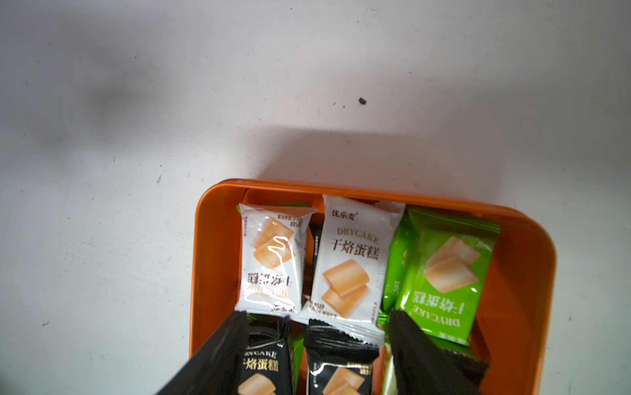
Q1. If the camera swivels sideways, in which direction, right or left, is the green packet at pixel (452,246) lost before it is ever centred?
A1. Left.

Q2. The gripper is over the green packet at pixel (452,246) and must go to the black packet at pixel (340,358). Which way across the image should it move, left or right?
A2. Left.

Q3. If the picture were flipped upside down, would the black packet at pixel (340,358) be above the green packet at pixel (452,246)?
A3. Yes.

